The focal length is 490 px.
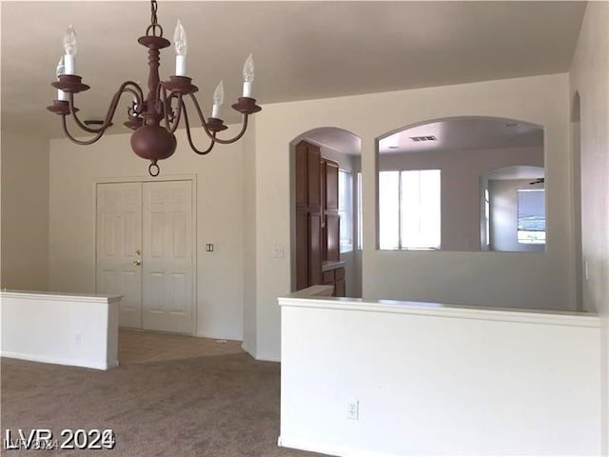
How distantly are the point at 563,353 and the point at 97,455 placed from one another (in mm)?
2558

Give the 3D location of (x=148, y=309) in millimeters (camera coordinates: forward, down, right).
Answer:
(6293, 1036, -1981)

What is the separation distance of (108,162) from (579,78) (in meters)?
5.43

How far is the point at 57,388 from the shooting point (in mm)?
4016

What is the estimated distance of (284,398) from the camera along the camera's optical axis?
298 cm

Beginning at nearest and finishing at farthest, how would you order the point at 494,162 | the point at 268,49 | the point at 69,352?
the point at 268,49, the point at 69,352, the point at 494,162

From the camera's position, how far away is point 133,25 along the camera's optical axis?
2.84 metres

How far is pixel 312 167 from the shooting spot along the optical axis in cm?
587

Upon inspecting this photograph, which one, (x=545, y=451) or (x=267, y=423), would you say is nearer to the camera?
(x=545, y=451)

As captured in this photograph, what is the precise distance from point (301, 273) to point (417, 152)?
3.69 meters

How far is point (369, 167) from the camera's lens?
4414mm

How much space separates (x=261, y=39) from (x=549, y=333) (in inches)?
91.6

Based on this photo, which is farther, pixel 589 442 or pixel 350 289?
pixel 350 289

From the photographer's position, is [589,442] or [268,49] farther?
[268,49]

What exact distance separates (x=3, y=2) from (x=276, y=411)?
296 cm

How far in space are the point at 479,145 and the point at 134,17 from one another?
18.9ft

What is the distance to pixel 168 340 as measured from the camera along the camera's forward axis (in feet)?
19.2

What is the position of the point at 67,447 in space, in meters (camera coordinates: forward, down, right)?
(2.93, 1.30, -1.41)

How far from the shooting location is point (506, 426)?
246 centimetres

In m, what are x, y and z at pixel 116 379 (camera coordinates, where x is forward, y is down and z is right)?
(4.26, 1.30, -1.62)

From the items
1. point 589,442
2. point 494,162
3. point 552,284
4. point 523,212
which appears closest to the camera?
point 589,442

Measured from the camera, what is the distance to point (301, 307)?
9.62 ft

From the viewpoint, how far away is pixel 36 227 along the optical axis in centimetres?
655
